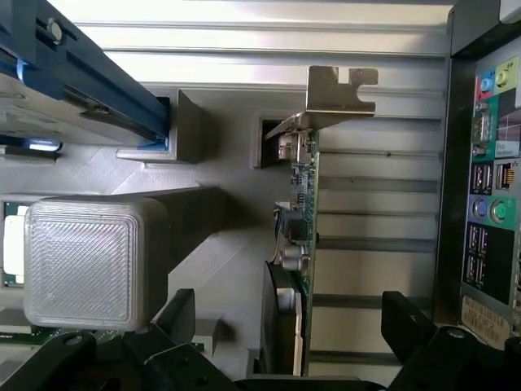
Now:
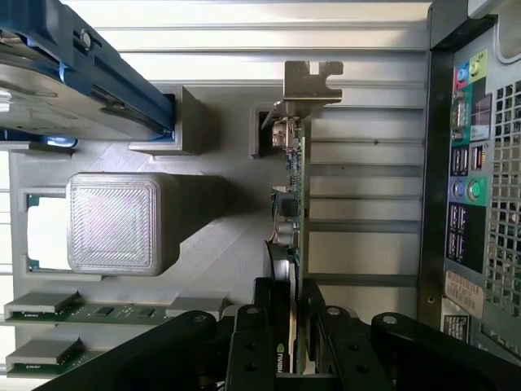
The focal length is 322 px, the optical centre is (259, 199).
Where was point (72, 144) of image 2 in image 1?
[56, 148]
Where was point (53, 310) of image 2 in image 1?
[29, 331]
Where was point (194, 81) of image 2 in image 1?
[192, 84]
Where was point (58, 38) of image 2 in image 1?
[12, 27]
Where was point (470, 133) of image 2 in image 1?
[496, 149]
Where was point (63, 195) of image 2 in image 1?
hidden
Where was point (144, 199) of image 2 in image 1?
[123, 236]
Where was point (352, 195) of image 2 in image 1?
[361, 211]
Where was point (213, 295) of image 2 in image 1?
[207, 316]
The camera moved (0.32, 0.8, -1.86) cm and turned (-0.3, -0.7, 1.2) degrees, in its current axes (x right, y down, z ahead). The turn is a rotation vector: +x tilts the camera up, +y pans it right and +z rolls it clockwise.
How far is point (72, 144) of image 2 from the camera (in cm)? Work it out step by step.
Same point in image 1: (56, 148)
Lens distortion: small
Without the rotation = (56, 148) rotated by (0.3, 0.7, -1.2) degrees = (60, 151)
Disparity in x = 60 - 72 = -12 px
Pixels from centre = 60 - 259 = -199 px
Depth = (focal length * move right - pixels from centre * move ahead) / disparity = (322 * 0.32 - (-199) * (-1.86)) / (-12) = (103.04 - 370.14) / (-12) = -267.1 / (-12) = 22.3 cm
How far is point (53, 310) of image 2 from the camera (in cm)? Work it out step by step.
Same point in image 1: (29, 331)
Lens distortion: small
Without the rotation = (29, 331) rotated by (0.3, 0.7, -1.2) degrees = (38, 333)
Disparity in y = 333 - 310 = 23 px
Pixels from centre = 333 - 199 = 134 px
Depth = (focal length * move down - pixels from centre * move ahead) / disparity = (322 * 0.8 - 134 * (-1.86)) / 23 = (257.6 - (-249.24)) / 23 = 506.84 / 23 = 22.0 cm
